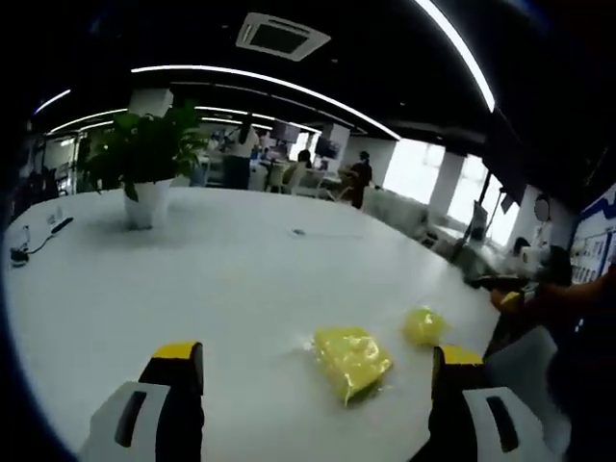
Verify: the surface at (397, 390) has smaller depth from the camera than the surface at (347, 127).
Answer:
yes
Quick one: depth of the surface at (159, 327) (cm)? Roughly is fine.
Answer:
Roughly 19cm.
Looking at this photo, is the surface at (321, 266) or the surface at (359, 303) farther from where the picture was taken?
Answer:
The surface at (321, 266) is further.
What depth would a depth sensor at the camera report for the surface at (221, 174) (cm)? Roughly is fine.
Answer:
Maybe 264cm.
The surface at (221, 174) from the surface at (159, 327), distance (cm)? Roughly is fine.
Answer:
Roughly 300cm in a straight line.
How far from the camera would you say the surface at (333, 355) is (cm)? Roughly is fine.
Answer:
Roughly 21cm.
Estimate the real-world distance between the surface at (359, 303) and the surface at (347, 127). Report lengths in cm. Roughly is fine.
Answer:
The distance is about 665cm.
